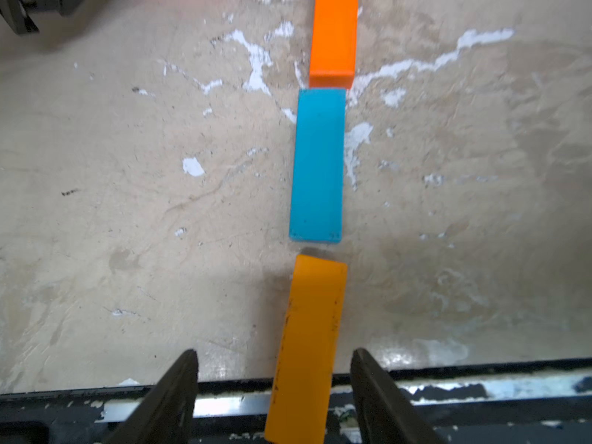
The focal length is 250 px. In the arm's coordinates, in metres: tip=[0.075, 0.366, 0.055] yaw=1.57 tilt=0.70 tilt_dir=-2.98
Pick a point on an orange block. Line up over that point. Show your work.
Orange block: pixel (295, 423)
Going straight down, the gripper lands at: (282, 342)
Offset right in the picture: about 0.007 m
Offset up in the picture: about -0.034 m
Picture right, in the arm's axes = (cos(yaw), sin(yaw)) = (cos(1.57), sin(1.57)) = (0.001, 1.000)
Picture up, in the arm's axes = (-sin(yaw), cos(yaw)) = (-1.000, 0.001)
Move = offset right * picture right + offset up * picture up = 0.007 * (0.001, 1.000) + (-0.034) * (-1.000, 0.001) = (0.034, 0.007) m
Goal = tip + move = (0.075, 0.366) + (0.034, 0.007) = (0.109, 0.373) m
Distance to move = sqrt(0.034^2 + 0.007^2) = 0.035 m
Lined up before moving (within 0.02 m)? 0.035 >= 0.02, so no
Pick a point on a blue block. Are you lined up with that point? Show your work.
Blue block: pixel (318, 176)
Going straight down, the gripper lands at: (282, 342)
Offset right in the picture: about 0.021 m
Offset up in the picture: about 0.085 m
Picture right, in the arm's axes = (cos(yaw), sin(yaw)) = (cos(1.57), sin(1.57)) = (0.001, 1.000)
Picture up, in the arm's axes = (-sin(yaw), cos(yaw)) = (-1.000, 0.001)
Move = offset right * picture right + offset up * picture up = 0.021 * (0.001, 1.000) + 0.085 * (-1.000, 0.001) = (-0.085, 0.021) m
Goal = tip + move = (0.075, 0.366) + (-0.085, 0.021) = (-0.010, 0.387) m
Distance to move = sqrt((-0.085)^2 + 0.021^2) = 0.088 m
Lined up (within 0.02 m)? 0.088 >= 0.02, so no
